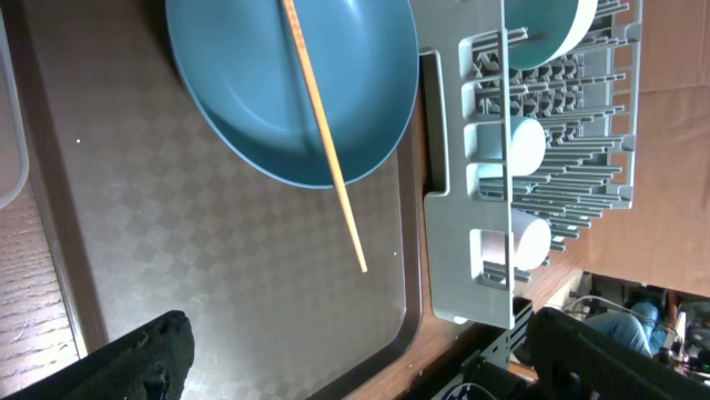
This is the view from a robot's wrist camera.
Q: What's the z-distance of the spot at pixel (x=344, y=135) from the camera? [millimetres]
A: 308 mm.
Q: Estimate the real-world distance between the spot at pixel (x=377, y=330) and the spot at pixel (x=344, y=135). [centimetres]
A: 21 cm.
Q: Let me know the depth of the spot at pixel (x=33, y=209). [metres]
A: 0.19 m.
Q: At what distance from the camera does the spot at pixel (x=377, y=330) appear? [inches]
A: 15 in.
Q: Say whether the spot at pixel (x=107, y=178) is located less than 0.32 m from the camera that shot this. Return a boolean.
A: True
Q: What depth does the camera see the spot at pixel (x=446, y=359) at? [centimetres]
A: 49 cm.
